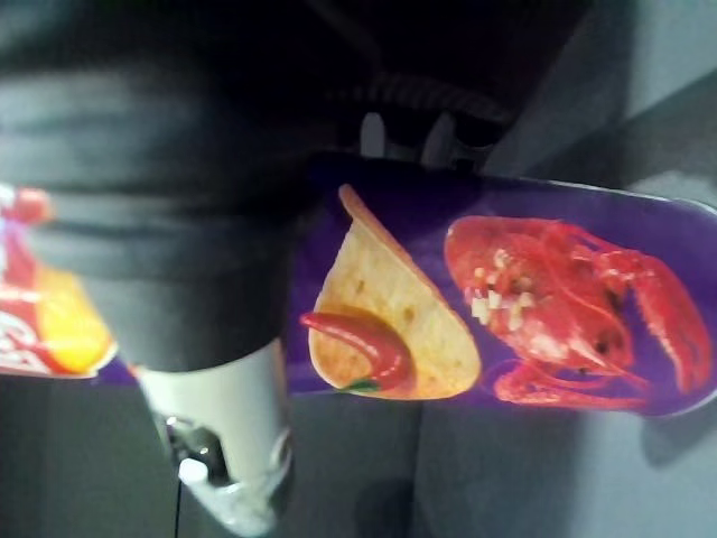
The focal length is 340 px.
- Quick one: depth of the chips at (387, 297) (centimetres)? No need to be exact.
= 7
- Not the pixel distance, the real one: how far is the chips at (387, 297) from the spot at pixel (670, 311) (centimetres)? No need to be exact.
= 7
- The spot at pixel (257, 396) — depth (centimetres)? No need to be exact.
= 6
